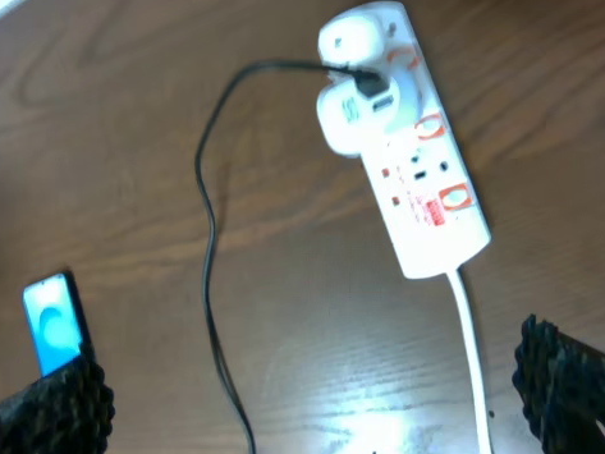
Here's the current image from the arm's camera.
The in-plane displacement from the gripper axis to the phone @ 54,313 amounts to 0.266 metres left and 0.206 metres down.
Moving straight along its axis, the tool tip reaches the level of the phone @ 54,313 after 0.294 metres.
